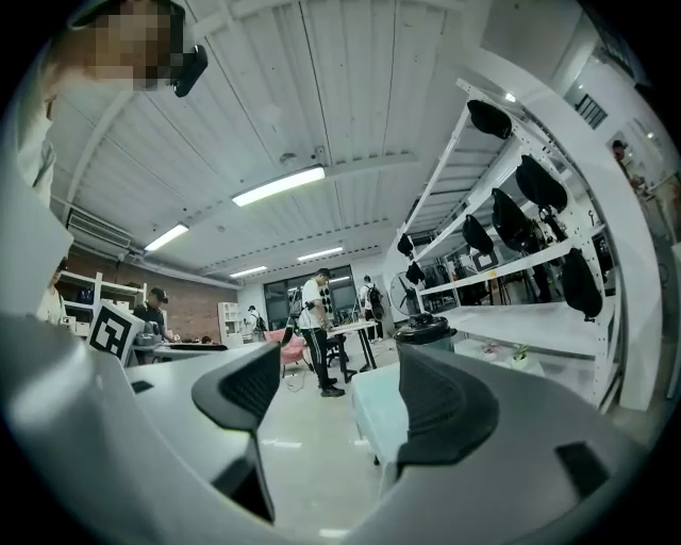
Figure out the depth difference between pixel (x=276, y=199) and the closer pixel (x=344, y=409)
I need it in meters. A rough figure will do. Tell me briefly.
Relative to pixel (x=344, y=409), pixel (x=276, y=199) is further back by 1.1 m.

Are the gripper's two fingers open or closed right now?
Open

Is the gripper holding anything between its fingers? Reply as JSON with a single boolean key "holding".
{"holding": false}

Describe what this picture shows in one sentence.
A fisheye view past two dark gripper fingers into a bright workshop-like room, with several people at tables, white shelving hung with black items on the right, and a ribbed white ceiling.

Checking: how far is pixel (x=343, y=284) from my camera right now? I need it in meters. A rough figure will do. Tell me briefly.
The depth of pixel (x=343, y=284) is 4.9 m.

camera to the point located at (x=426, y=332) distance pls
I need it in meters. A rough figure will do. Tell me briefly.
The depth at the point located at (x=426, y=332) is 0.6 m.

